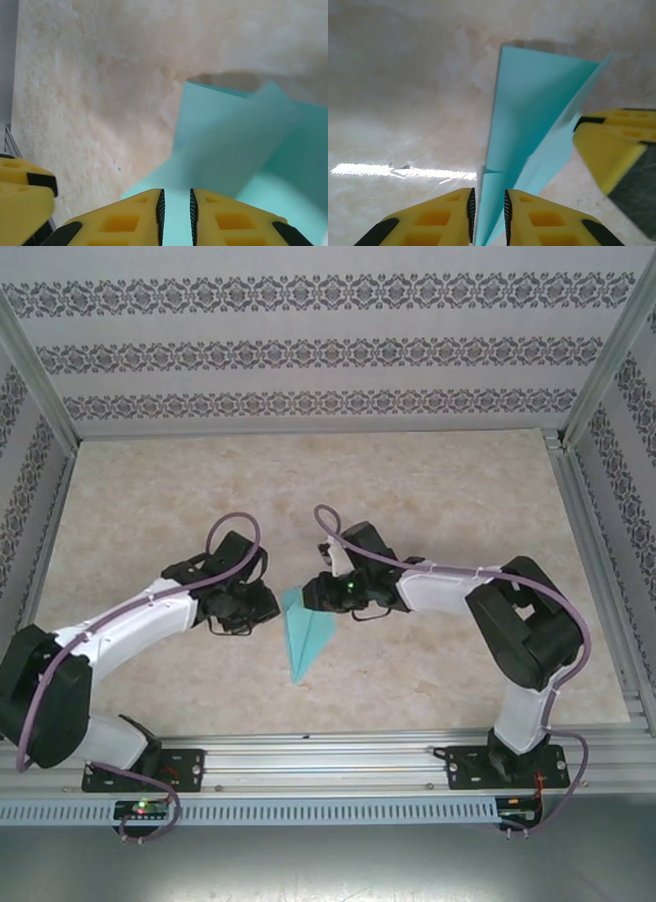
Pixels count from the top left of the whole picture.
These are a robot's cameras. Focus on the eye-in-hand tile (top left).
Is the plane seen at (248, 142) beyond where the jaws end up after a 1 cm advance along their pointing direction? yes
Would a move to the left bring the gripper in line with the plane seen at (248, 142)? no
